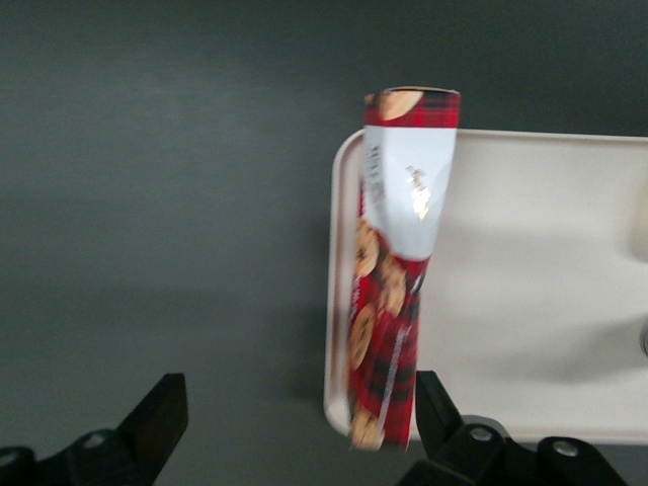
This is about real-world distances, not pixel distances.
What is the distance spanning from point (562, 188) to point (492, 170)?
0.200 feet

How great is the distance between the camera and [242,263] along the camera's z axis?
32.6 cm

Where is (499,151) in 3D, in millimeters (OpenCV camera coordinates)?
(138, -78, 313)

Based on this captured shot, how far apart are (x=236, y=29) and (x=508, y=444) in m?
0.311

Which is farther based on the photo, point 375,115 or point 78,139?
point 78,139

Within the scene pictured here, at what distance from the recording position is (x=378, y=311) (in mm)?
261

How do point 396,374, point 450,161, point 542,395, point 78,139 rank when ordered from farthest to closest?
point 542,395, point 78,139, point 396,374, point 450,161

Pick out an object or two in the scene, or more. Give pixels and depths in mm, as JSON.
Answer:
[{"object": "box", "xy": [397, 263], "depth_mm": 242}]

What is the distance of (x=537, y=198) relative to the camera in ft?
1.054

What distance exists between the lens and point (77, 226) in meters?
0.318

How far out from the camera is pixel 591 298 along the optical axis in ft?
1.109

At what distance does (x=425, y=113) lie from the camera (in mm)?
211

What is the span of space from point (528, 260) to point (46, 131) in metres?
0.403

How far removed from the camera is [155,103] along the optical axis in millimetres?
303

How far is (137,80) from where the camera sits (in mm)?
299

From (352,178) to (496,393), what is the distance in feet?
0.763

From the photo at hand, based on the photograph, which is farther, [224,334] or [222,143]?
[224,334]

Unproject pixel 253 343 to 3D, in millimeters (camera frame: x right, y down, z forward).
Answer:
(-63, 82, 339)
